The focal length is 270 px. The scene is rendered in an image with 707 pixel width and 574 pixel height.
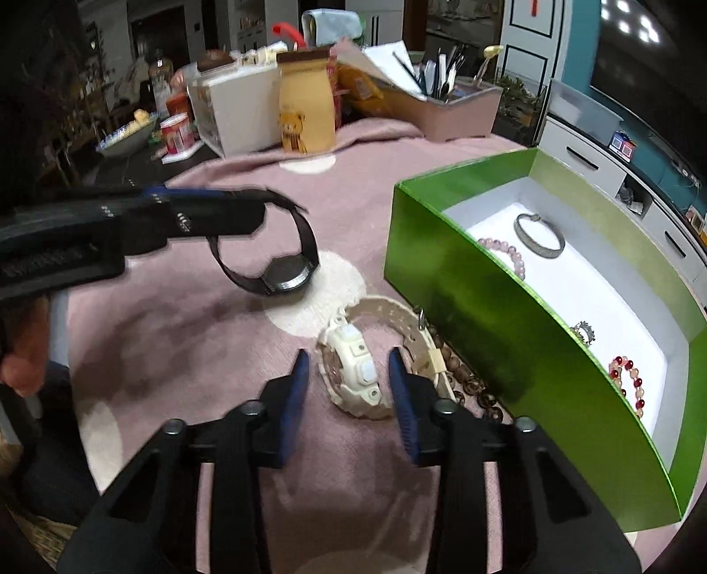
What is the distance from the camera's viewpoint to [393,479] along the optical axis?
10.9cm

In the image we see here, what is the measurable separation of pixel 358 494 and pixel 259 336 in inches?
4.25

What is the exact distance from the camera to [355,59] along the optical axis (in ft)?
0.909

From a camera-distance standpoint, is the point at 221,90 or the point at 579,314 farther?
the point at 221,90

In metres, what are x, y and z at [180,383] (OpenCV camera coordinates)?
(-0.104, 0.059, 0.136)

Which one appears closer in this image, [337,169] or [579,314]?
[579,314]

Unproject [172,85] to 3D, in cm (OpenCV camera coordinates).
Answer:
(-42.1, -47.8, 40.6)

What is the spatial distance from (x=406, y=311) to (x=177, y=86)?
2.234 ft

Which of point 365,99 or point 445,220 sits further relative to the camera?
point 365,99

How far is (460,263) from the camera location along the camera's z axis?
118mm

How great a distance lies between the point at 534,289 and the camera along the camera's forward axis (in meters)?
0.181

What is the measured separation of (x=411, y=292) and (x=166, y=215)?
139 mm

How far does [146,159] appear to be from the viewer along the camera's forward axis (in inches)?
14.66

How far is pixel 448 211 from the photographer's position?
0.180 meters

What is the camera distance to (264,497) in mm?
101

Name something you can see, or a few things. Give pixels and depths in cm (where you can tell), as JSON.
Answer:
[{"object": "cream watch", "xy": [353, 375], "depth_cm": 10.8}, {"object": "green box", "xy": [464, 318], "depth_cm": 13.2}, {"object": "red bead bracelet", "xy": [627, 379]}, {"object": "pink bead bracelet", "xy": [507, 251]}, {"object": "ring", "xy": [583, 331]}, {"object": "silver bangle", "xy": [540, 233]}]

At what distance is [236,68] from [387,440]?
0.434 meters

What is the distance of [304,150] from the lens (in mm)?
300
